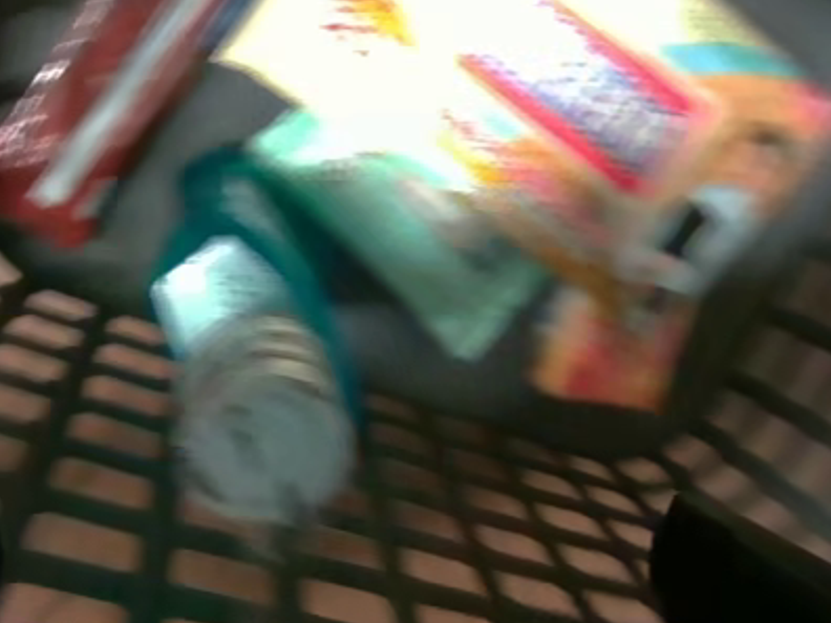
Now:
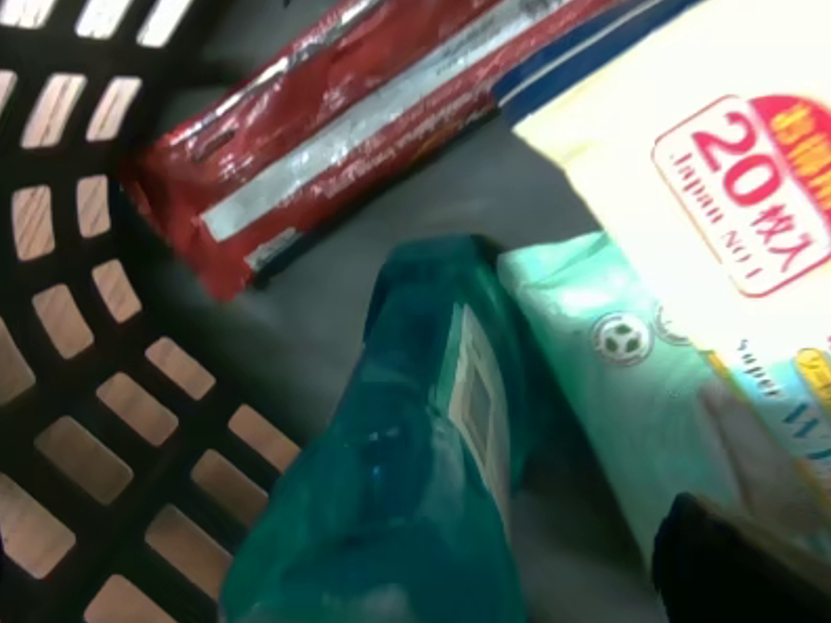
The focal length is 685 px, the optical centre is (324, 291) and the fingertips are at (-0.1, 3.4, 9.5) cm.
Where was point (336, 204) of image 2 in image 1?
[131, 149]
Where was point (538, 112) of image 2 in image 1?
[237, 41]
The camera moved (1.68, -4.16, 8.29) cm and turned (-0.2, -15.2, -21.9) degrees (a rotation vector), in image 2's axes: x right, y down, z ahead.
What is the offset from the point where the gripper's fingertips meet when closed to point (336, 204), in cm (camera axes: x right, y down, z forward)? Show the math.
Match in image 1: (131, 149)
Lens distortion: small
Corrected for the turn = (131, 149) rotated by (0.2, 15.2, 21.9) degrees = (378, 124)
Parallax in y = 124 - 204 = -80 px
Pixels from centre = 124 - 291 = -167 px
Depth = (focal length × move down - pixels from centre × move ahead) / parallax = (685 × (-4.16) - (-167) × 8.29) / (-80) = (-2849.6 - (-1384.43)) / (-80) = -1465.17 / (-80) = 18.3 cm
Right of the camera = (x - centre x) × depth / focal length = (336 - 324) × 18.3 / 685 = 0.3 cm
Down from the camera = (y - centre y) × depth / focal length = (204 - 291) × 18.3 / 685 = -2.3 cm
Offset = (right, down, depth) - fingertips = (0.3, -2.3, 18.3) - (-0.1, 3.4, 9.5) = (0.4, -5.7, 8.8) cm
Between the fingers? no
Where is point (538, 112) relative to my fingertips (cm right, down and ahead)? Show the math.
Match in image 1: (237, 41)
Lens distortion: small
Corrected for the turn = (237, 41) rotated by (0.2, 15.2, 21.9) degrees = (518, 54)
Parallax in y = 54 - 112 = -58 px
Pixels from centre = 54 - 291 = -237 px
Depth = (focal length × move down - pixels from centre × move ahead) / parallax = (685 × (-4.16) - (-237) × 8.29) / (-58) = (-2849.6 - (-1964.73)) / (-58) = -884.87 / (-58) = 15.3 cm
Right of the camera = (x - centre x) × depth / focal length = (538 - 324) × 15.3 / 685 = 4.8 cm
Down from the camera = (y - centre y) × depth / focal length = (112 - 291) × 15.3 / 685 = -4.0 cm
Offset = (right, down, depth) - fingertips = (4.8, -4.0, 15.3) - (-0.1, 3.4, 9.5) = (4.9, -7.4, 5.8) cm
Between the fingers? no
